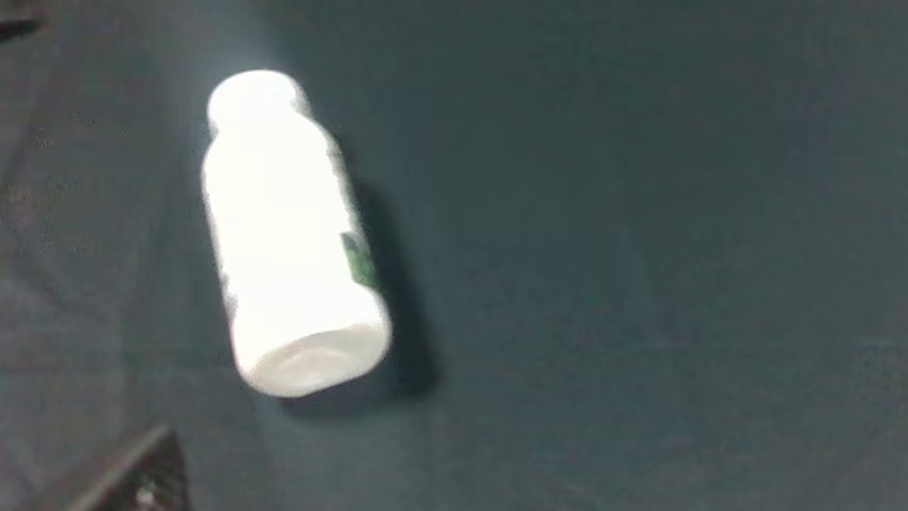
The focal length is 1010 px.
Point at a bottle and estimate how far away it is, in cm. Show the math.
Location: (286, 262)
Opposite edges: (215, 251), (357, 210)
Size in the image = √((357 - 215)² + (251 - 210)²) = 148 px
Actual size ≈ 5.9 cm
Depth = focal length · actual size / size in the image = 1010 · 5.9 / 148 = 40.3 cm
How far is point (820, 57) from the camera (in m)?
0.548
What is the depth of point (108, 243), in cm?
45.6
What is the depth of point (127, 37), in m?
0.549
